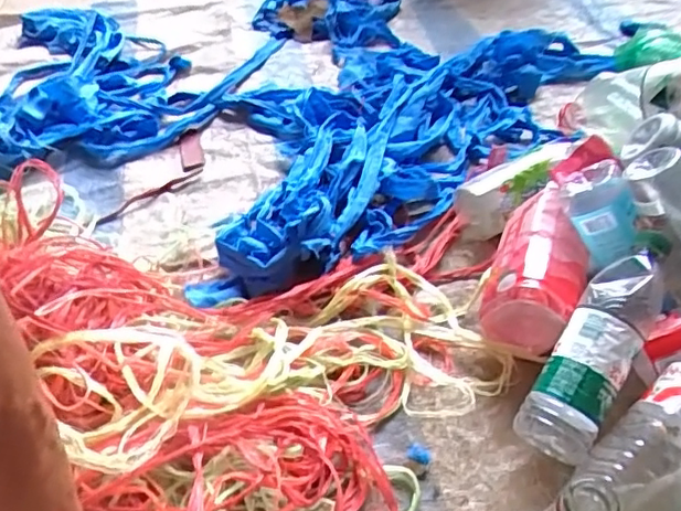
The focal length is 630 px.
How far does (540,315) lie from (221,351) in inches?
12.67

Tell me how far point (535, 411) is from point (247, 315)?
1.018 feet

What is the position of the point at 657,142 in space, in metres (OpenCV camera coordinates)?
(0.329, -0.117, 0.658)

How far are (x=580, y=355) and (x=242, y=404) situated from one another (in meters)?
0.304

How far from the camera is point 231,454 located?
0.547 m

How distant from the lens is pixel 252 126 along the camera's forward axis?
102.3 centimetres

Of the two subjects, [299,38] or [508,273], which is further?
[299,38]

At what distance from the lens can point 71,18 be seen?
1.313 metres

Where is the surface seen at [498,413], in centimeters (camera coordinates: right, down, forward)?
(15.8, 15.8, 63.3)

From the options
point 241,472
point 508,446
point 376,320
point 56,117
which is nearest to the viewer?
point 241,472

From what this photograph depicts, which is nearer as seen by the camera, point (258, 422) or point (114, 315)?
point (258, 422)

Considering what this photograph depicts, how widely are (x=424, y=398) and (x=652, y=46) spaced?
28.00 inches

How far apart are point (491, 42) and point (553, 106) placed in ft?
0.501

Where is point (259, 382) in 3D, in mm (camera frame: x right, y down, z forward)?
(-75, 118, 591)

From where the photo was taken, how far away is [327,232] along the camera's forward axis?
747 millimetres

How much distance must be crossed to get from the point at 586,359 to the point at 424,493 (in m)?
0.189

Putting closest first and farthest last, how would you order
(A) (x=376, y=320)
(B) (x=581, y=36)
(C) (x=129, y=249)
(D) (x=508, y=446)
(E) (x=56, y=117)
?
(D) (x=508, y=446)
(A) (x=376, y=320)
(C) (x=129, y=249)
(E) (x=56, y=117)
(B) (x=581, y=36)

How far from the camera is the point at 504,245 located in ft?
2.303

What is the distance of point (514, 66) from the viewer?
1063 mm

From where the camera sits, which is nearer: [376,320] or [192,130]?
[376,320]

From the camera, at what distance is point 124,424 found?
554 mm

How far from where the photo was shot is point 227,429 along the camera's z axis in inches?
21.97

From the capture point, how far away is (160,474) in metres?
0.544
